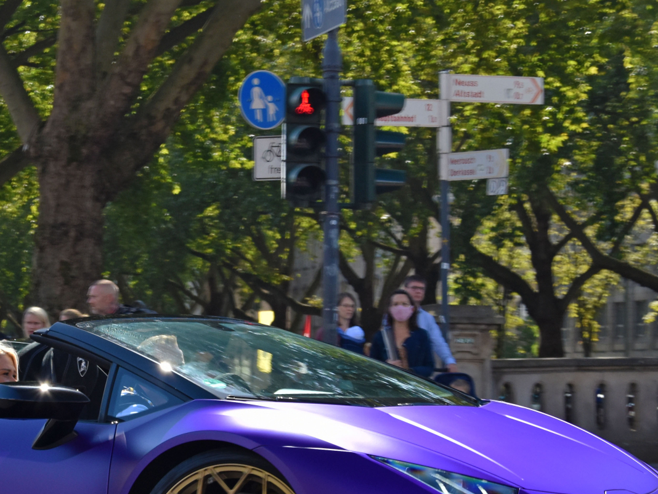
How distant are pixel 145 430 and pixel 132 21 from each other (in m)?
21.2

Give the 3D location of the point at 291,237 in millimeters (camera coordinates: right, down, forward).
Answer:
(-897, -216, 42818)

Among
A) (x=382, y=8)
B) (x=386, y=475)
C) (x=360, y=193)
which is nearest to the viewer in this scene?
(x=386, y=475)

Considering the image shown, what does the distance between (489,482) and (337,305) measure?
8865 mm

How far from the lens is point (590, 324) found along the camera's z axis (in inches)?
2103

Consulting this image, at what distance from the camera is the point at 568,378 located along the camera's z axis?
20304 mm

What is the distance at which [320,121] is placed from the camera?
14.2 metres

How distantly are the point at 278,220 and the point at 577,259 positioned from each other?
454 inches

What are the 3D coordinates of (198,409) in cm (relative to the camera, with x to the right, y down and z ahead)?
(-44, 54, 600)

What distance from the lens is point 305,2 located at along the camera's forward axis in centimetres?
1458

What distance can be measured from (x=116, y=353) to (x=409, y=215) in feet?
101

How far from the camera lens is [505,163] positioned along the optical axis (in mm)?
16912

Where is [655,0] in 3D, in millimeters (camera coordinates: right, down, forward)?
(4878, -3665, 27535)

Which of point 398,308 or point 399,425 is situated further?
point 398,308

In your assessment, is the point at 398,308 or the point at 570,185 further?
the point at 570,185

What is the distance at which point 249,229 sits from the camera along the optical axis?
4247 cm

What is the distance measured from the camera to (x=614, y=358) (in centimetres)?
1982

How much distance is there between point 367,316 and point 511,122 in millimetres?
17588

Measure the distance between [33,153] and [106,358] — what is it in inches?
471

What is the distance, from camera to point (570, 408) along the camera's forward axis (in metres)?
20.3

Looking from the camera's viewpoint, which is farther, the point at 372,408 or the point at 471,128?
the point at 471,128

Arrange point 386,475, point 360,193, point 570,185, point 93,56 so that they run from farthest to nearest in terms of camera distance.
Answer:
point 570,185 > point 93,56 > point 360,193 > point 386,475

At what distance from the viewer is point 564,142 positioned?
3307cm
